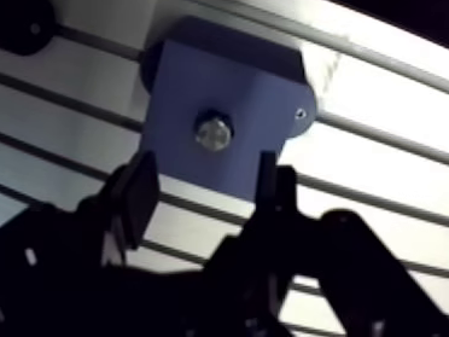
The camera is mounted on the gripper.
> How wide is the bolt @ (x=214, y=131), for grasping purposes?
1.8cm.
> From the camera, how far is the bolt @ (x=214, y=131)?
23.2cm.
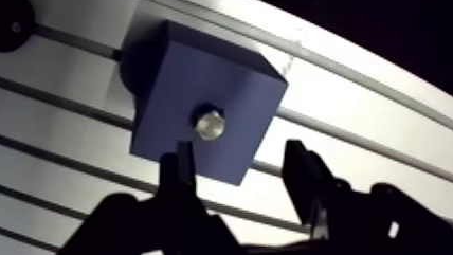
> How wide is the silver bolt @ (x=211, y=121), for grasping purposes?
1.6cm.
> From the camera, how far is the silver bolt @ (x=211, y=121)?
23.1cm.
